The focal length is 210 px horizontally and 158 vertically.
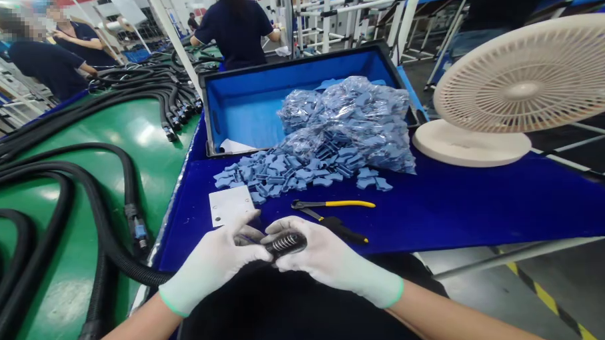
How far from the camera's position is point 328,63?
78.0cm

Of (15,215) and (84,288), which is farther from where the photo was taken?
(15,215)

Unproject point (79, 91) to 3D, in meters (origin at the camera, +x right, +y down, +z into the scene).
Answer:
(-2.125, -1.008, 1.649)

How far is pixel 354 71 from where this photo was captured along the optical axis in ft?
2.756

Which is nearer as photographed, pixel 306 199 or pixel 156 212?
pixel 306 199

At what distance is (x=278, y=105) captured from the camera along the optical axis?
82.9 centimetres

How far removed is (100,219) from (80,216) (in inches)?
7.60

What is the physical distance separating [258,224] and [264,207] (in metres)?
0.060

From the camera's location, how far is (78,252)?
0.433 metres

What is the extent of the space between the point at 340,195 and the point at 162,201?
504mm

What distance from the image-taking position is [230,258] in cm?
27.5

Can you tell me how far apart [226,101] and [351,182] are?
686 mm

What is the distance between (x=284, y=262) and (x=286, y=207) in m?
0.175

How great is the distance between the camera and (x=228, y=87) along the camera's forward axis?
803mm

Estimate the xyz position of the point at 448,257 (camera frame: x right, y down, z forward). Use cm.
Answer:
(73.6, 60.6, 124.5)

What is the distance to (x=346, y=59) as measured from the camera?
2.558ft

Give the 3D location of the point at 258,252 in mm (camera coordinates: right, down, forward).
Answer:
(-64, 160, 295)

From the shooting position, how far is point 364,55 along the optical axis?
78.7 centimetres

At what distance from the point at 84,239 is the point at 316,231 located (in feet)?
2.156

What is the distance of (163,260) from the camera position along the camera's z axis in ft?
1.185
